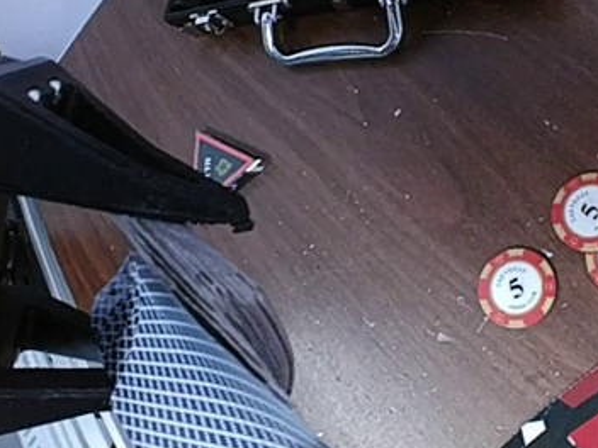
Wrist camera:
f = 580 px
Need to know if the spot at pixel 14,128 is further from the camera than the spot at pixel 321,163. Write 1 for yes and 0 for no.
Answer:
0
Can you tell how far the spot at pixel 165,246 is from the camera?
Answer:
About 130 millimeters
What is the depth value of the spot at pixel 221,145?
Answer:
About 390 millimeters
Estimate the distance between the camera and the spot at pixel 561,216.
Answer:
About 264 millimeters
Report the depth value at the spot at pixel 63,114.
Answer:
About 155 millimeters
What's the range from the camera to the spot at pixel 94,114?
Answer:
About 159 millimeters
